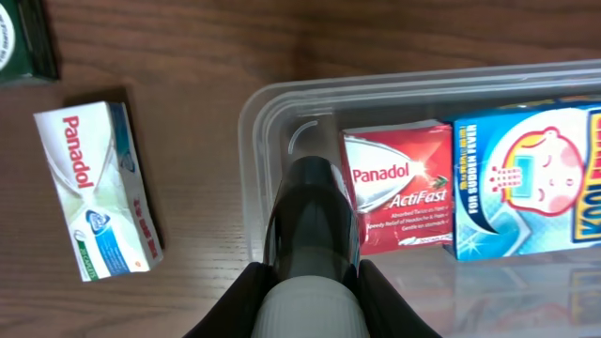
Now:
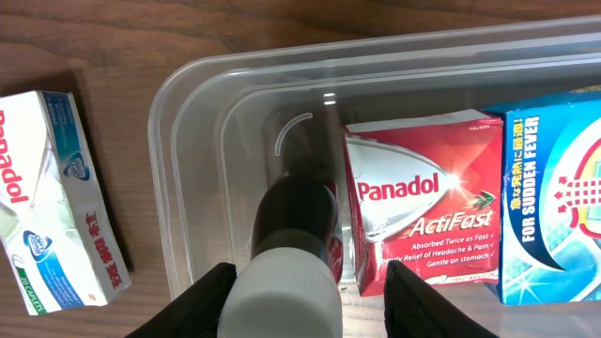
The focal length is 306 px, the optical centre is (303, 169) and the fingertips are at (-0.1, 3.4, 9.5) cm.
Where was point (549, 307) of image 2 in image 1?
[489, 261]
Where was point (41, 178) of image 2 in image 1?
[105, 168]
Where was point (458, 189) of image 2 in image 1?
[423, 174]
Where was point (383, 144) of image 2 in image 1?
[370, 142]
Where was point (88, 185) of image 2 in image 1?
[134, 176]
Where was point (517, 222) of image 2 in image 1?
[465, 199]
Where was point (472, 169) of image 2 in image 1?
[432, 160]
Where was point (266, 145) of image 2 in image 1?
[281, 145]
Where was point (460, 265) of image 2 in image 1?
[425, 229]
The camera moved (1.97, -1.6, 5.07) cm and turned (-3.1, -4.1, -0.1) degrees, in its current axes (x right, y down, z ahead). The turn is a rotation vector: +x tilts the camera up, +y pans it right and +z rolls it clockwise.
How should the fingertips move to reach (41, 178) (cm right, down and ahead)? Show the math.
Same point in image 1: (105, 168)
Lens distortion: small
Corrected for the turn = (105, 168) rotated by (3.1, 4.1, 0.1) degrees = (134, 151)
Parallax in x = 134 − 41 = 93 px
Pixels from centre = 134 − 303 = -169 px
Depth = (focal length × move right − pixels from centre × move ahead) ÷ parallax = (306 × 1.97 − (-169) × 5.07) ÷ 93 = (602.82 − (-856.83)) ÷ 93 = 1459.65 ÷ 93 = 15.7 cm
Right of the camera ≈ -13.6 cm
Down from the camera ≈ 0.5 cm
Offset = (right, down, depth) − fingertips = (-13.6, 0.5, 15.7) − (-0.1, 3.4, 9.5) = (-13.5, -2.9, 6.2) cm
Between the fingers? no
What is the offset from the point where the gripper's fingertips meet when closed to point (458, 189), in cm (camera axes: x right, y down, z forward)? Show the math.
Same point in image 1: (423, 174)
Lens distortion: small
Corrected for the turn = (423, 174) rotated by (3.1, 4.1, 0.1) degrees = (449, 158)
Parallax in y = 158 − 189 = -31 px
Pixels from centre = 158 − 169 = -11 px
Depth = (focal length × move down − pixels from centre × move ahead) ÷ parallax = (306 × (-1.6) − (-11) × 5.07) ÷ (-31) = (-489.6 − (-55.77)) ÷ (-31) = -433.83 ÷ (-31) = 14.0 cm
Right of the camera = (x − centre x) × depth ÷ focal length = (458 − 303) × 14.0 ÷ 306 = 7.1 cm
Down from the camera = (y − centre y) × depth ÷ focal length = (189 − 169) × 14.0 ÷ 306 = 0.9 cm
Offset = (right, down, depth) − fingertips = (7.1, 0.9, 14.0) − (-0.1, 3.4, 9.5) = (7.2, -2.5, 4.5) cm
Between the fingers? no
